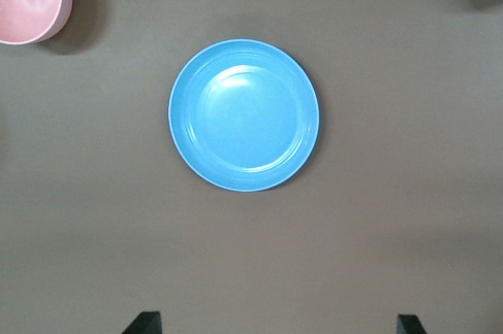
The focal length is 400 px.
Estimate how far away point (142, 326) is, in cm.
13.5
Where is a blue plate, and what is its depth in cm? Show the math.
Position in the image: (244, 115)
Edge pixels: (209, 47), (279, 185)
Size in the image = sqrt((279 - 209)^2 + (185 - 47)^2) = 155 px
Physical size: about 20.1 cm
Distance = focal length * physical size / size in the image = 400 * 20.1 / 155 = 51.9 cm
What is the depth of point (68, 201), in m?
0.58
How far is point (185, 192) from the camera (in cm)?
57.0
